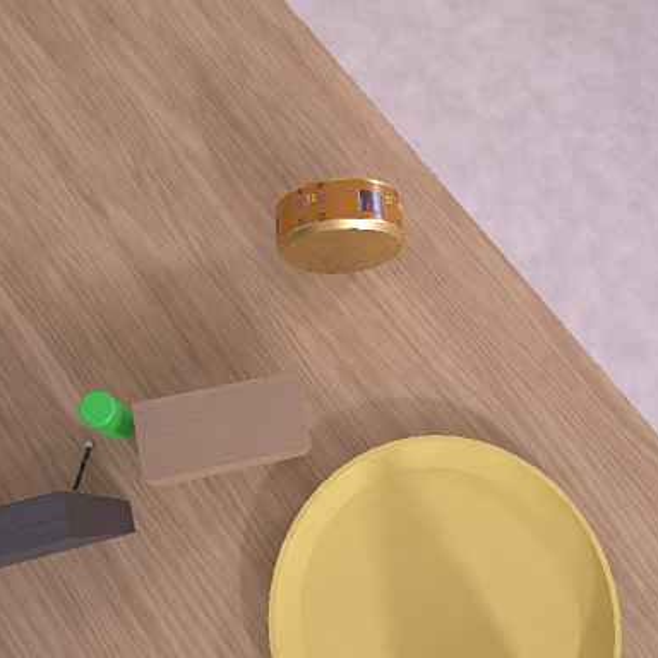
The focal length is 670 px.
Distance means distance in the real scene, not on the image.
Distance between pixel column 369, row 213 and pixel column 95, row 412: 19.5cm
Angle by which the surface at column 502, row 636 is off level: 0°
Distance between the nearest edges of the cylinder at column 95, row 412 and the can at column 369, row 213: 13.7cm
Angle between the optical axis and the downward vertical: 17°
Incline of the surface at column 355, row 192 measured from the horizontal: 7°
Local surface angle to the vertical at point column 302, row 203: 51°
